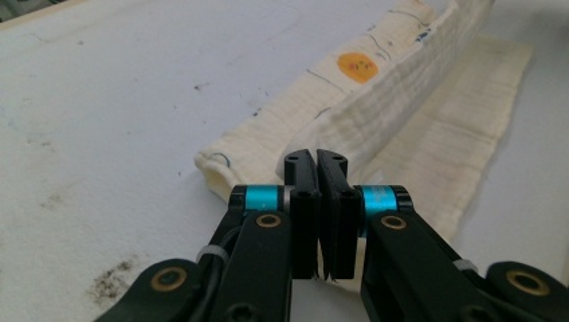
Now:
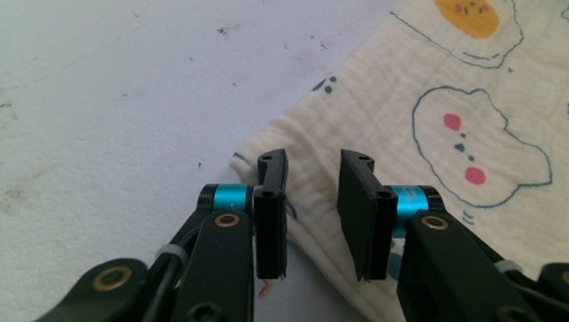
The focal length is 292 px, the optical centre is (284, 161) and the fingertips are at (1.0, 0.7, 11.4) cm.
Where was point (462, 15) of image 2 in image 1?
[354, 70]
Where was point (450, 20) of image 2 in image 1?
[345, 73]
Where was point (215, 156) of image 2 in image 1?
[190, 167]
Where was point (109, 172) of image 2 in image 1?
[118, 181]
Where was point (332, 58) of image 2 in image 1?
[272, 101]
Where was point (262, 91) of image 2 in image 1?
[223, 126]
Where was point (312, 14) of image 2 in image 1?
[260, 73]
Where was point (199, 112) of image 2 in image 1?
[179, 141]
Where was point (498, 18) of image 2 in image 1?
[377, 70]
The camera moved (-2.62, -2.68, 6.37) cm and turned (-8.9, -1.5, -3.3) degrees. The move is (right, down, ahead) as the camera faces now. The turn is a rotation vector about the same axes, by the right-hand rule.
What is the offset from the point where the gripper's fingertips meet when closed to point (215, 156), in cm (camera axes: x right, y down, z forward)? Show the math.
Same point in image 1: (190, 167)
Lens distortion: small
Corrected for the turn = (190, 167) rotated by (8.9, 1.5, 3.3) degrees = (199, 116)
Shift in y = 116 - 156 = -40 px
Pixels from centre = 116 - 161 = -45 px
Depth = (focal length * move down - pixels from centre * move ahead) / shift = (292 * (-2.68) - (-45) * 6.37) / (-40) = (-782.56 - (-286.65)) / (-40) = -495.91 / (-40) = 12.4 cm
Right of the camera = (x - centre x) * depth / focal length = (215 - 284) * 12.4 / 292 = -2.9 cm
Down from the camera = (y - centre y) * depth / focal length = (156 - 161) * 12.4 / 292 = -0.2 cm
From the fingertips = (right, down, depth) - fingertips = (-2.9, -0.2, 12.4) - (1.0, 0.7, 11.4) = (-3.9, -0.9, 1.0) cm
Between the fingers? maybe
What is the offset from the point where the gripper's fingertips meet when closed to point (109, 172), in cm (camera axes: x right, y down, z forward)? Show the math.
Same point in image 1: (118, 181)
Lens distortion: small
Corrected for the turn = (118, 181) rotated by (8.9, 1.5, 3.3) degrees = (128, 126)
Shift in y = 126 - 172 = -46 px
Pixels from centre = 126 - 161 = -35 px
Depth = (focal length * move down - pixels from centre * move ahead) / shift = (292 * (-2.68) - (-35) * 6.37) / (-46) = (-782.56 - (-222.95)) / (-46) = -559.61 / (-46) = 12.2 cm
Right of the camera = (x - centre x) * depth / focal length = (109 - 284) * 12.2 / 292 = -7.3 cm
Down from the camera = (y - centre y) * depth / focal length = (172 - 161) * 12.2 / 292 = 0.5 cm
From the fingertips = (right, down, depth) - fingertips = (-7.3, 0.5, 12.2) - (1.0, 0.7, 11.4) = (-8.3, -0.2, 0.8) cm
Between the fingers? no
